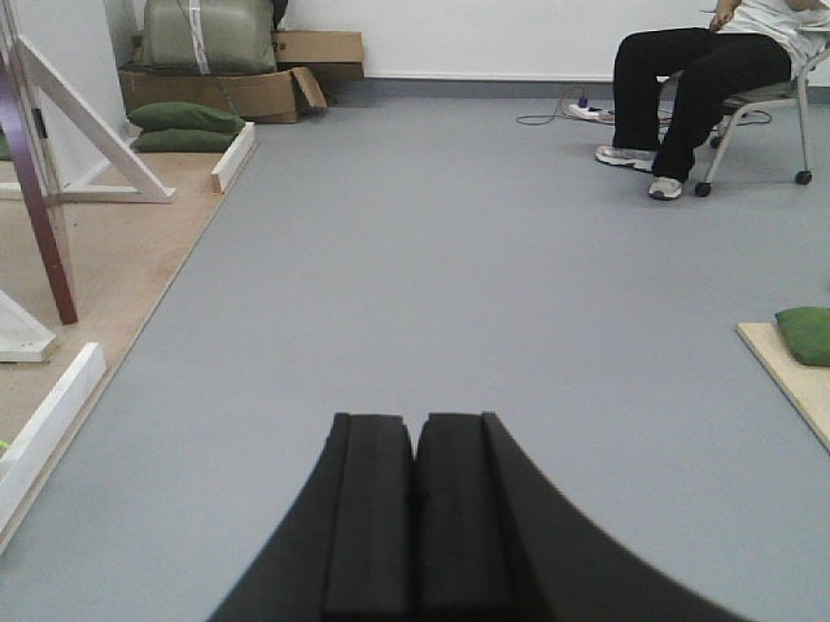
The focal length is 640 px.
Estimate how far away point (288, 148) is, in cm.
299.9
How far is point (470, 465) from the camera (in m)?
0.122
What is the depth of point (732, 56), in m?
2.321
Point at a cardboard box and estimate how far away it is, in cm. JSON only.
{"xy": [330, 52], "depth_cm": 340.1}
